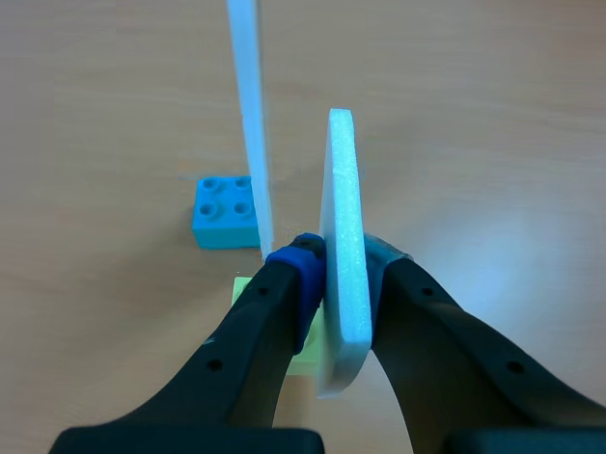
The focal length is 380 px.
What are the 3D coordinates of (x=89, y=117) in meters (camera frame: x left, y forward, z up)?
(0.137, 0.243, 0.071)

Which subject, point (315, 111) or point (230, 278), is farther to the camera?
point (315, 111)

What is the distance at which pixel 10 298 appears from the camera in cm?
17.9

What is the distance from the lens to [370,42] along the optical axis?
29.2cm

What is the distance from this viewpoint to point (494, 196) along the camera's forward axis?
21.5cm

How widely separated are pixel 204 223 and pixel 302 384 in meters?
0.083

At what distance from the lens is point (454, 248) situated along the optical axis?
196 mm

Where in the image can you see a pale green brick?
[306,360]

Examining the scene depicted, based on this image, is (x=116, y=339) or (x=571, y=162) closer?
(x=116, y=339)

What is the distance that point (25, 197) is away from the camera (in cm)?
20.9

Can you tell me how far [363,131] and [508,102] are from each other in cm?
10.7

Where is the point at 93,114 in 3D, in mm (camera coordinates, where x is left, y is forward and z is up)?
(135, 244, 73)

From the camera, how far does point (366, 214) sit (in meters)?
0.206

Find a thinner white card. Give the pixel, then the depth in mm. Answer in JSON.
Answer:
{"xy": [248, 102], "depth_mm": 98}

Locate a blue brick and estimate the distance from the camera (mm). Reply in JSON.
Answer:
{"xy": [225, 212], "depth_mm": 177}

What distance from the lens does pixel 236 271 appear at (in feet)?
0.610

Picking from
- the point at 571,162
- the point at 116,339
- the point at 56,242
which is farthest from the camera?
the point at 571,162

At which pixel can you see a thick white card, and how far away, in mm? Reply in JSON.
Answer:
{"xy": [344, 246], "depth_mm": 94}

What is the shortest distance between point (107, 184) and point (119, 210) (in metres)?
0.021

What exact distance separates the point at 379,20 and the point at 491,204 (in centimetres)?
18.8

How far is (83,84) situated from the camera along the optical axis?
0.851 feet
